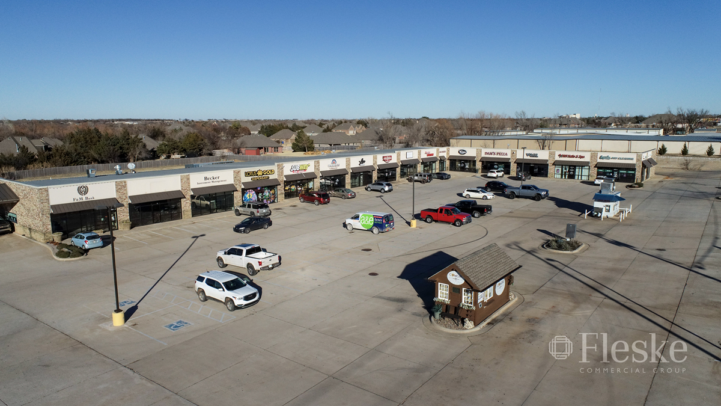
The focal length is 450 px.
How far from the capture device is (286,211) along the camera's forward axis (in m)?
45.3

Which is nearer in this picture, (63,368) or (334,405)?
(334,405)

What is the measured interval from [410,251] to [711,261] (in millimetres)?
17667

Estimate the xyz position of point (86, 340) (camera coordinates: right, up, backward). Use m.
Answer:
(-11.07, -5.57, -18.19)

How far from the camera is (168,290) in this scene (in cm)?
2364

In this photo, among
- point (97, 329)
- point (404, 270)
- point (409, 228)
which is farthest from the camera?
point (409, 228)

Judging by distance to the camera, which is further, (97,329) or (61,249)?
(61,249)

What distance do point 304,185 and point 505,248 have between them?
95.4 feet

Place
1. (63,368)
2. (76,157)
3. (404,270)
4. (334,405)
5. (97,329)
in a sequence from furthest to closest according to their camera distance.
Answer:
1. (76,157)
2. (404,270)
3. (97,329)
4. (63,368)
5. (334,405)

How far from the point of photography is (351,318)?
64.7ft

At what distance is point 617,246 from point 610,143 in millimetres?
46635

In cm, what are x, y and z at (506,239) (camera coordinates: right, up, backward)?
(1059, -266, -3266)

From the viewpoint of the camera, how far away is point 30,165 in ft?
232

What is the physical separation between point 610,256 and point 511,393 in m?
18.3

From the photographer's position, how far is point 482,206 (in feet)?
135

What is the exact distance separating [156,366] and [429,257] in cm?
1728

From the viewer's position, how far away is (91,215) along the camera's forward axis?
36.0 meters

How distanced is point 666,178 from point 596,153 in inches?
485

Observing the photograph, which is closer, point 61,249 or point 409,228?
point 61,249

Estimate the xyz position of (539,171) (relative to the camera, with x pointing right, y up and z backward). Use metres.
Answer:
(26.88, 4.77, -67.38)

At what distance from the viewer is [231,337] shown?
1819cm

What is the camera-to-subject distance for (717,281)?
23109 mm

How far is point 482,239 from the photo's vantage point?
32.6 m
